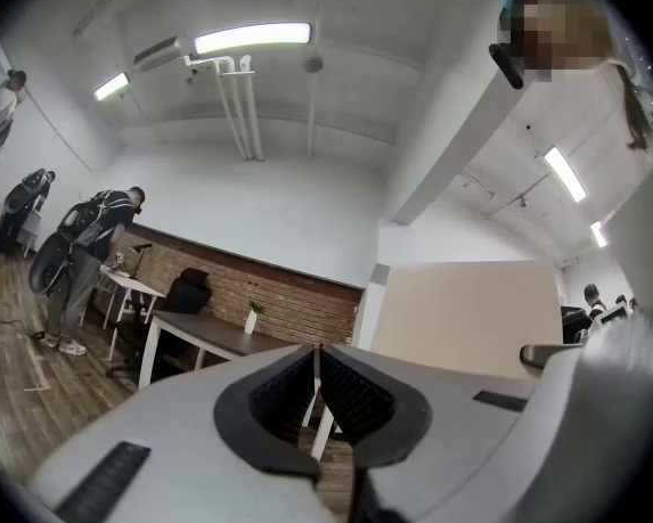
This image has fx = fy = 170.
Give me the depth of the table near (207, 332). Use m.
0.9

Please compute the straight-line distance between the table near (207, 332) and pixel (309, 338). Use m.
1.0

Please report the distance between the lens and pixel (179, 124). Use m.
1.8

